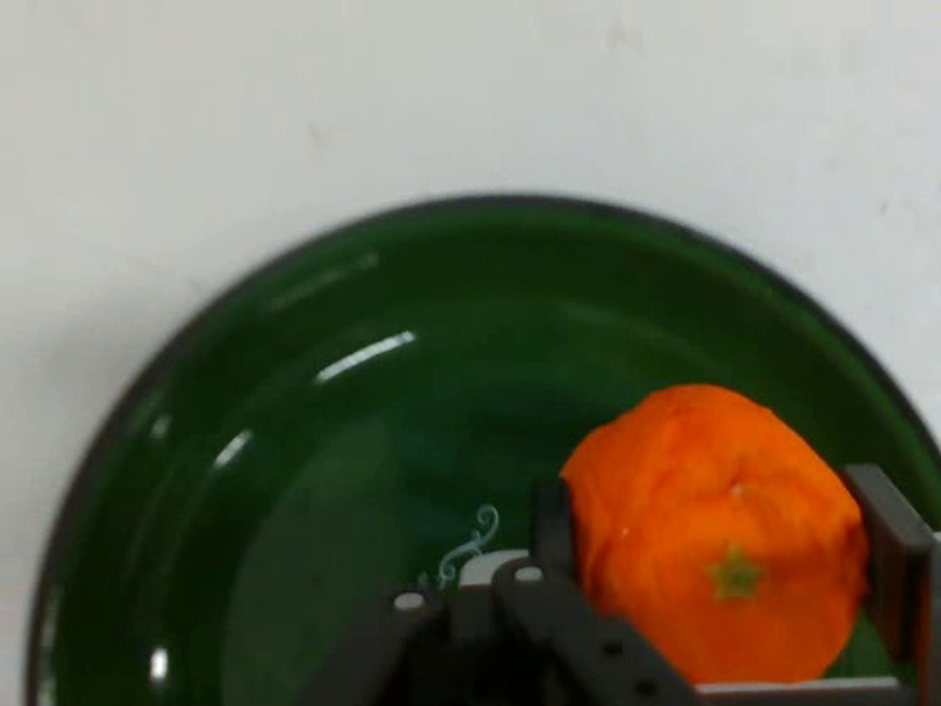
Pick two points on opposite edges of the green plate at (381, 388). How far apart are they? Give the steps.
True span ≈ 19.8 cm
Edge pixels: (36, 607), (822, 313)
Apparent span = √((822 - 36)² + (607 - 313)²) = 839 px
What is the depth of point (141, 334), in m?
0.28
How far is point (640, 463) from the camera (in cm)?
17.9
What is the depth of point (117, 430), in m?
0.24
